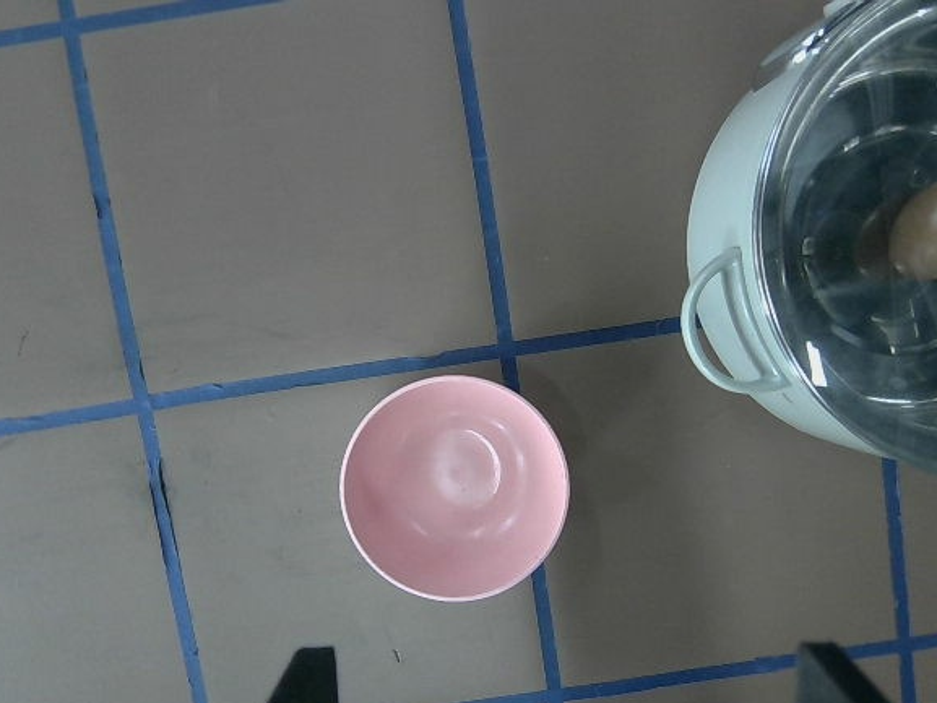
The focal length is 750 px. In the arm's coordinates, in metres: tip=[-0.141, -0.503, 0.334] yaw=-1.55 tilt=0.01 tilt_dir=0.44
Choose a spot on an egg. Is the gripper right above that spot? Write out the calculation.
Egg: pixel (932, 236)
Spot straight below the gripper: (526, 440)
Error right in the picture ≈ 0.219 m
Error up in the picture ≈ 0.116 m
Picture right, in the arm's axes = (cos(yaw), sin(yaw)) = (cos(-1.55), sin(-1.55)) = (0.021, -1.000)
Picture up, in the arm's axes = (-sin(yaw), cos(yaw)) = (1.000, 0.021)
Move = error right × picture right + error up × picture up = 0.219 × (0.021, -1.000) + 0.116 × (1.000, 0.021) = (0.121, -0.217) m
Goal = tip + move = (-0.141, -0.503) + (0.121, -0.217) = (-0.020, -0.720) m
Distance to move = √(0.121² + (-0.217)²) = 0.248 m
Lined up (within 0.02 m)? 0.248 ≥ 0.02, so no
